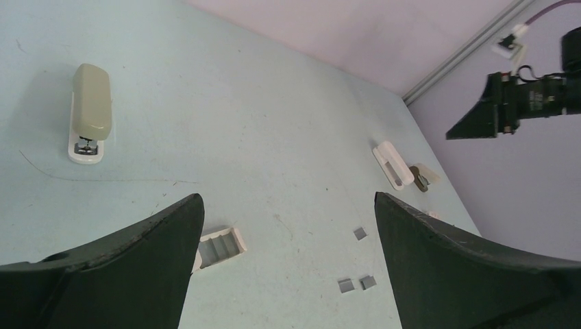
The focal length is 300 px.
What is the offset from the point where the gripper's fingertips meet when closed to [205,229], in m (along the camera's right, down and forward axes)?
(-0.095, 0.054, 0.179)

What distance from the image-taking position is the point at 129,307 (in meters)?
0.08

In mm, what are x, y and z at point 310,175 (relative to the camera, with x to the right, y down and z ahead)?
(29, 16, 480)

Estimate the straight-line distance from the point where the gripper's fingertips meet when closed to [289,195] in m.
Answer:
0.28

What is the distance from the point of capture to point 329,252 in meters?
0.42

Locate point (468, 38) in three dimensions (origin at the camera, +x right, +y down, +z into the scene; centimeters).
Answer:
(49.7, -35.6, 81.9)

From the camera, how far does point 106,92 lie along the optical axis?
29.6cm

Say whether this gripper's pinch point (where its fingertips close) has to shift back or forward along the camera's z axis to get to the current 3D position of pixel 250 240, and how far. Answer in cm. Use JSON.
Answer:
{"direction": "forward", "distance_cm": 20.4}

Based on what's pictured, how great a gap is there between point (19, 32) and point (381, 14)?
2.159 feet

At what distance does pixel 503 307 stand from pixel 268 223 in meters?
0.33

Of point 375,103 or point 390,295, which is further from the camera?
point 375,103

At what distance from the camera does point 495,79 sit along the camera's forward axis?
1.463 ft

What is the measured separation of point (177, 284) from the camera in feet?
0.38

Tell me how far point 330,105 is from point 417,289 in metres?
0.58

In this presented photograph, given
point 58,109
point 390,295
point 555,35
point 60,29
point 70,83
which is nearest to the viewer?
point 58,109

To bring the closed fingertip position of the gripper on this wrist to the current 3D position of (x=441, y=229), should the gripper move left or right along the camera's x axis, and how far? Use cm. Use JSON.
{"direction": "right", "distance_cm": 5.0}

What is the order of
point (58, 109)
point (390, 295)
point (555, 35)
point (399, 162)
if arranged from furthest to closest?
point (555, 35), point (399, 162), point (390, 295), point (58, 109)

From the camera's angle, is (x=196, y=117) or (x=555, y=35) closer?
(x=196, y=117)

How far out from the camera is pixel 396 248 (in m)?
0.12

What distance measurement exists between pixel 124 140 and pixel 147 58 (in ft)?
0.50

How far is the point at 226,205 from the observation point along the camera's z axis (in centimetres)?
36.1

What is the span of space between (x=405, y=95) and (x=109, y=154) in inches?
34.88

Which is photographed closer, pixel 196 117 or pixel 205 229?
pixel 205 229

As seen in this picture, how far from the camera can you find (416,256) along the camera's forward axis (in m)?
0.10

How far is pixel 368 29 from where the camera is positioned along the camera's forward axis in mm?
710

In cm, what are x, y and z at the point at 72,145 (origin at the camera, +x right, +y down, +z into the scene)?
(-21.7, -2.0, 28.8)

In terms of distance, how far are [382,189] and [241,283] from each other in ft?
1.20
